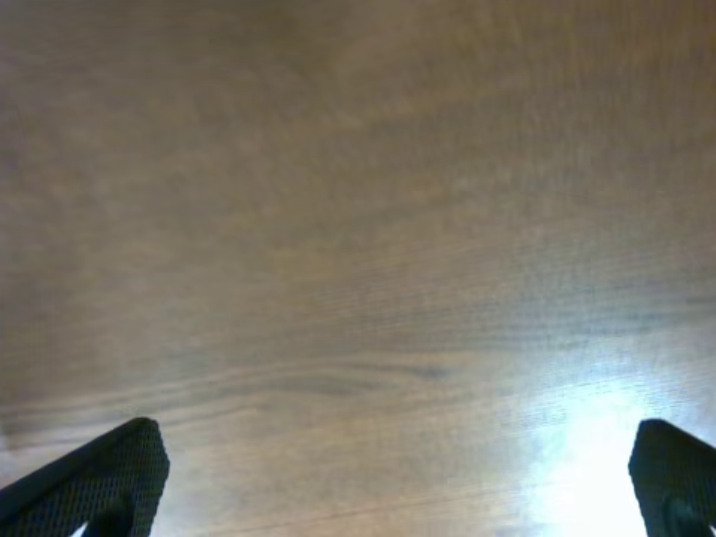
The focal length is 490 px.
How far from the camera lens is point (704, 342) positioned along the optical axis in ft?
0.77

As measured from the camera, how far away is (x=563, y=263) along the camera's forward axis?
0.24 m

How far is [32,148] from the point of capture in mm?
264

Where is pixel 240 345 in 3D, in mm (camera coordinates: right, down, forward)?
(-63, 42, 268)

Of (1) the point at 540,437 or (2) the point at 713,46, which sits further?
(1) the point at 540,437

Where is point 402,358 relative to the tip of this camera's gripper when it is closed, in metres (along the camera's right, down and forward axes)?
(0.017, 0.014, 0.163)

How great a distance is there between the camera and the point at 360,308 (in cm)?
25.5

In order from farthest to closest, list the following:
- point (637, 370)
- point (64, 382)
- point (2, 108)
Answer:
point (64, 382) → point (2, 108) → point (637, 370)

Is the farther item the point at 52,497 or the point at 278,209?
the point at 278,209

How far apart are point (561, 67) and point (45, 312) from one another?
0.30 metres

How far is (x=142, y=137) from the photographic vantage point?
0.836 feet

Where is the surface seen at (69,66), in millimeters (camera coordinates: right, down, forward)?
(-145, -102, 254)

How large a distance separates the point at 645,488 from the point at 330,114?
20.4 centimetres

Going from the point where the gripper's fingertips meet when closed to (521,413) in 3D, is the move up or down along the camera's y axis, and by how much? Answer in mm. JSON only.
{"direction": "down", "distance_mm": 44}

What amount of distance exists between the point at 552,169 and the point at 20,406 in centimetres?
32.4

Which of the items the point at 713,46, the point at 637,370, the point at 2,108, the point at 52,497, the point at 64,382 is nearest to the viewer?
the point at 52,497

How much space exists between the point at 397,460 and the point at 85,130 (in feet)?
0.79

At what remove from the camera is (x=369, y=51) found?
0.23m

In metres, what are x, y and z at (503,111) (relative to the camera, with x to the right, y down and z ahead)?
(0.070, -0.076, 0.227)

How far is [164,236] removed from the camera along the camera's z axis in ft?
0.86

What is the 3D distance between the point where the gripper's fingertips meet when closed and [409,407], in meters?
0.17

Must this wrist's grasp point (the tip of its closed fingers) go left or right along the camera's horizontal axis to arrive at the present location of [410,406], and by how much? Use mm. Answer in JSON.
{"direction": "right", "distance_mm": 22}

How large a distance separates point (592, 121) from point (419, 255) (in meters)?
0.10

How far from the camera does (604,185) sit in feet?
0.74

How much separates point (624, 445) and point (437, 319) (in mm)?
122

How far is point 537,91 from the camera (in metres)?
0.22

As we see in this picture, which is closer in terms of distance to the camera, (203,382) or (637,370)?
(637,370)
